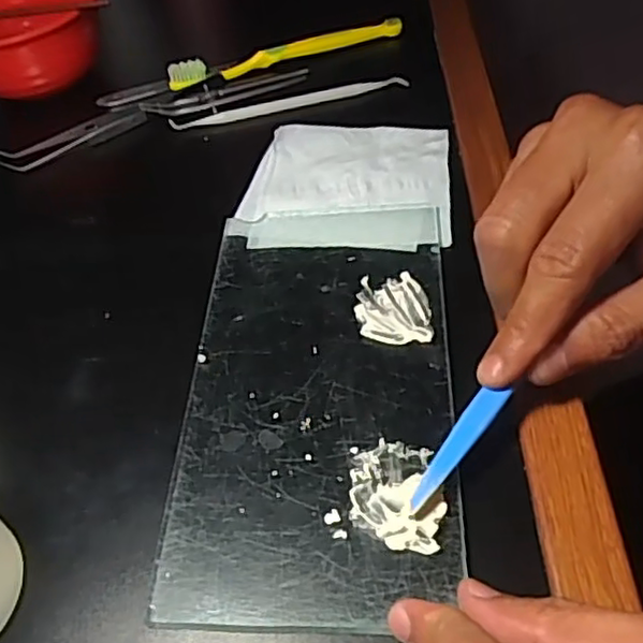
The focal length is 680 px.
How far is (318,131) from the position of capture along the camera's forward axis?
0.38 metres

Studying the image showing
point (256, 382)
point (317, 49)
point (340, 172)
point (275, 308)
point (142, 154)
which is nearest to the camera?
point (256, 382)

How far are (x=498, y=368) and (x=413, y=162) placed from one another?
0.16m

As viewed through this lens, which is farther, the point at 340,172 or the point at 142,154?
the point at 142,154

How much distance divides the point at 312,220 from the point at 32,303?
14.4 cm

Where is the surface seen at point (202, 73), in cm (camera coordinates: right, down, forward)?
(-7.6, -15.6, 43.8)

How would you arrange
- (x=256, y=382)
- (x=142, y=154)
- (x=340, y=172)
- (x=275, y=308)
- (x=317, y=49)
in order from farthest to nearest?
(x=317, y=49)
(x=142, y=154)
(x=340, y=172)
(x=275, y=308)
(x=256, y=382)

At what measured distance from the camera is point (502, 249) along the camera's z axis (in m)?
0.23

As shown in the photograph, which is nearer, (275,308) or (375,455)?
(375,455)

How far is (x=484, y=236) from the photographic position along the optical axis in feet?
0.77

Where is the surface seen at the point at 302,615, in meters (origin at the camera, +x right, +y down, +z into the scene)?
(-0.006, 0.091, 0.204)

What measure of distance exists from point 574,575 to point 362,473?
7.3cm

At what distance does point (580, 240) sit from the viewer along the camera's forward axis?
219mm

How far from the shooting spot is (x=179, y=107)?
41.7 centimetres

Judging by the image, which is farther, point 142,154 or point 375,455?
point 142,154

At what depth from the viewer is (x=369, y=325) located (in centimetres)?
28.2

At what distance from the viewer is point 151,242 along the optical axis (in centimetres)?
34.4

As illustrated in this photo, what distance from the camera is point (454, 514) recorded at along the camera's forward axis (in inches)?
8.75

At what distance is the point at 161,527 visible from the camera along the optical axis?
9.08 inches

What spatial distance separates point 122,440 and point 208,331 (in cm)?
6.0

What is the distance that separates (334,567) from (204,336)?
11.7 cm

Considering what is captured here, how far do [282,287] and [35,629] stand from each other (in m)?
0.17

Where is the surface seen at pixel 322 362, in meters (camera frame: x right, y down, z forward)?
(0.000, 0.017, 0.272)
